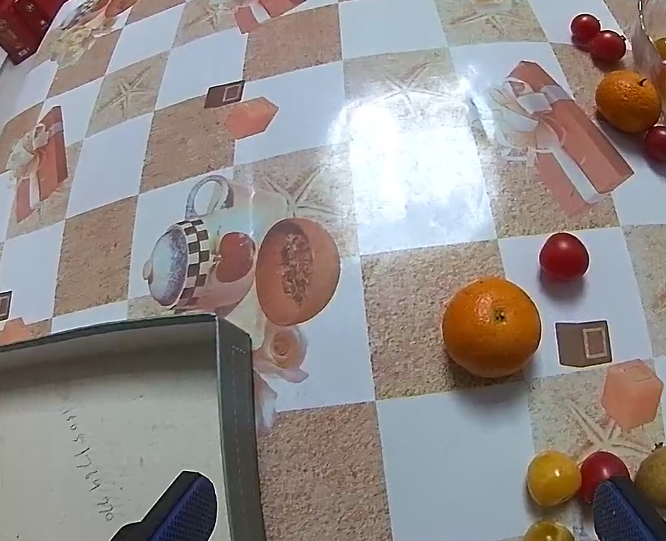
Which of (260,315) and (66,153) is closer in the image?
(260,315)

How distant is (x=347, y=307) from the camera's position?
0.662 feet

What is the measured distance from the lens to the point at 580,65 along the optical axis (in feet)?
0.75

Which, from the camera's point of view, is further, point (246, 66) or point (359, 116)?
point (246, 66)

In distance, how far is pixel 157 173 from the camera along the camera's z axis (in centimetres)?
25.8

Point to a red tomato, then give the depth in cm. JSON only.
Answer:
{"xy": [563, 255], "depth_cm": 17.4}

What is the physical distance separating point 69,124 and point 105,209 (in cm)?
10.9

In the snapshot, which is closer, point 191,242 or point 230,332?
point 230,332

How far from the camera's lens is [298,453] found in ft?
0.60

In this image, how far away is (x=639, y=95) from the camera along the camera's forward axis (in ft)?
0.60

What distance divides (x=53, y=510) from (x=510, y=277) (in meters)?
0.27

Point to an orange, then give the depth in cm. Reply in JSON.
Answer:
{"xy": [491, 325], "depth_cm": 15.5}

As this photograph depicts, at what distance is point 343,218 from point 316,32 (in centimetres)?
14.8

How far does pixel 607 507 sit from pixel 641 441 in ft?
0.32

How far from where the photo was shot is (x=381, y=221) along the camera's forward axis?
213 millimetres

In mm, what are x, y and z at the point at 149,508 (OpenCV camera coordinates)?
(-92, 108, 183)

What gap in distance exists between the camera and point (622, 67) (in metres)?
0.22

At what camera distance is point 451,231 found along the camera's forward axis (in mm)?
205

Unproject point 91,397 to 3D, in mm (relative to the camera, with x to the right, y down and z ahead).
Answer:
(-130, 60, 210)
